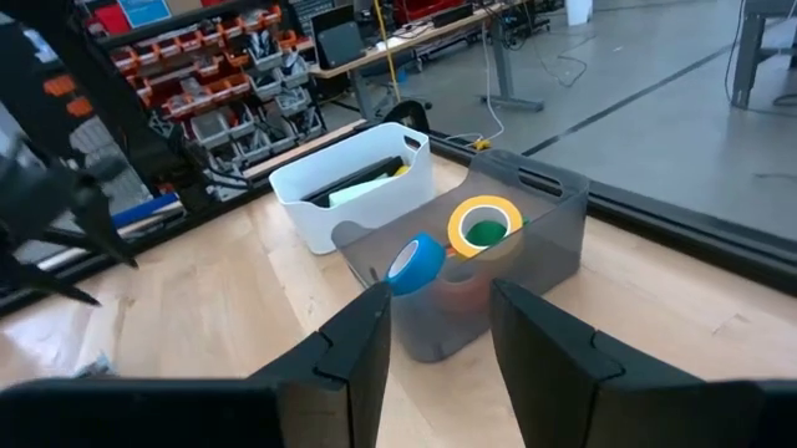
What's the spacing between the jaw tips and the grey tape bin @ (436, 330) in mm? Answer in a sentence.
The grey tape bin @ (436, 330) lies roughly 197mm from the fingertips.
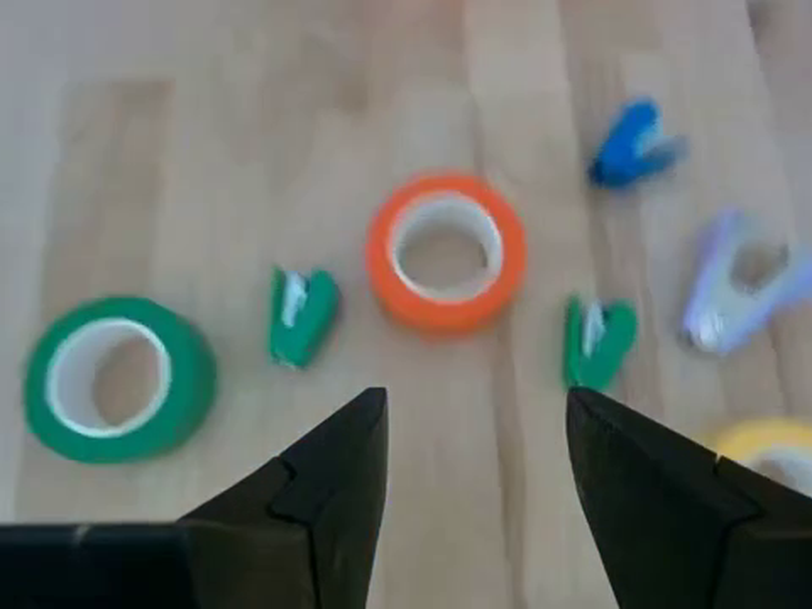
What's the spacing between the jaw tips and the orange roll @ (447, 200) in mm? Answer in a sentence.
The orange roll lies roughly 121mm from the fingertips.
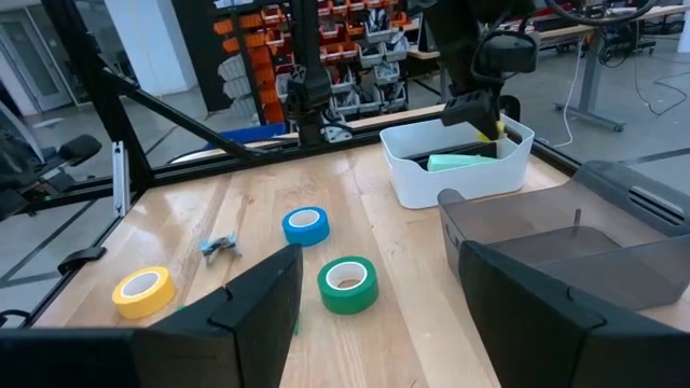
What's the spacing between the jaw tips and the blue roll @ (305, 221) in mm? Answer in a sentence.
The blue roll @ (305, 221) lies roughly 373mm from the fingertips.
